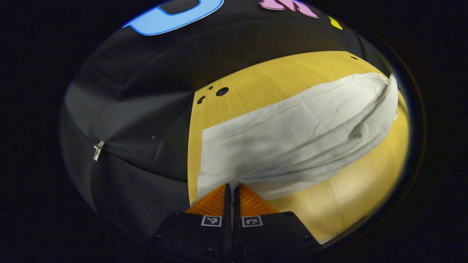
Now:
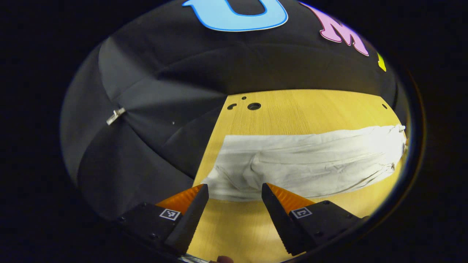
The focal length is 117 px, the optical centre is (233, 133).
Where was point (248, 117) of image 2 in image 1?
[219, 104]
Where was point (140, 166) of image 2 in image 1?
[141, 190]
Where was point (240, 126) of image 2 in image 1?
[214, 116]
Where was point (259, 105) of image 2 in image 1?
[226, 89]
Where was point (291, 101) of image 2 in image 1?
[257, 75]
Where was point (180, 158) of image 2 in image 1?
[175, 168]
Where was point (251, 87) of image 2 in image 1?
[214, 76]
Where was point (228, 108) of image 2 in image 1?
[198, 103]
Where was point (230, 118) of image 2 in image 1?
[202, 111]
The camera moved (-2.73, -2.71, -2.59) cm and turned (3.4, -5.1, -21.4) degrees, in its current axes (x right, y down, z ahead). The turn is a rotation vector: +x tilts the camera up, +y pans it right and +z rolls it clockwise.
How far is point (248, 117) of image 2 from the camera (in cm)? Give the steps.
In image 1: (219, 104)
Lens distortion: too large to triangulate
Depth by eye ≈ 40.5 cm
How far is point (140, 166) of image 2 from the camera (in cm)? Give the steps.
In image 1: (141, 190)
Lens distortion: too large to triangulate
Depth by eye ≈ 37.1 cm
